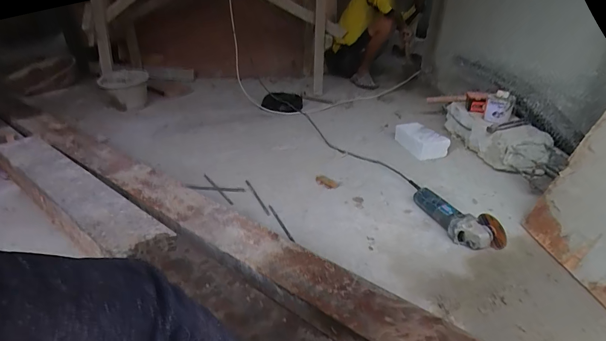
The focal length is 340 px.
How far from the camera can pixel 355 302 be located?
2.053 feet

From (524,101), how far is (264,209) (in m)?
0.976

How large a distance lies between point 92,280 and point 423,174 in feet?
3.613

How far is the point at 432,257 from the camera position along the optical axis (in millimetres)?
855

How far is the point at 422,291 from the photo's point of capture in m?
0.761

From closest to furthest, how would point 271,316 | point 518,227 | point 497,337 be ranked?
point 271,316, point 497,337, point 518,227

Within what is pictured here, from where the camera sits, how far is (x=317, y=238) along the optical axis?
2.940 ft

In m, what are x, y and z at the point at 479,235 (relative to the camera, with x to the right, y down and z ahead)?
(0.437, 0.161, 0.837)

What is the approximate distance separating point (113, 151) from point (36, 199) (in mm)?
240

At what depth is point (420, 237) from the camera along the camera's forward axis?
0.927m

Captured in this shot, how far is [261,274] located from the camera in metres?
0.687

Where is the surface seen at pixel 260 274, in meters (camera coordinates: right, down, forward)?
(-0.087, 0.211, 0.688)

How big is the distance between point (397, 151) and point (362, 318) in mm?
827

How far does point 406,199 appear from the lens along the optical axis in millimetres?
1046

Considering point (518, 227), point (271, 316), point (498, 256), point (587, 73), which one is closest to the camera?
point (271, 316)

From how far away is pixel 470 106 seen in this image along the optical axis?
1356 mm

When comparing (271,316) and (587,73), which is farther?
(587,73)

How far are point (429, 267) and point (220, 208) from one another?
0.541 metres

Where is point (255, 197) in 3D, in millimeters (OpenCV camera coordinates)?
(-149, 86, 1067)

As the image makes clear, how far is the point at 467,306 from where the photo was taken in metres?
0.721

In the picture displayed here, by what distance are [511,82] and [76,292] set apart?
4.509 ft

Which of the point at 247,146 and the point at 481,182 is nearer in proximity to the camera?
the point at 481,182

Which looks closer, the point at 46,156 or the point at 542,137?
the point at 46,156
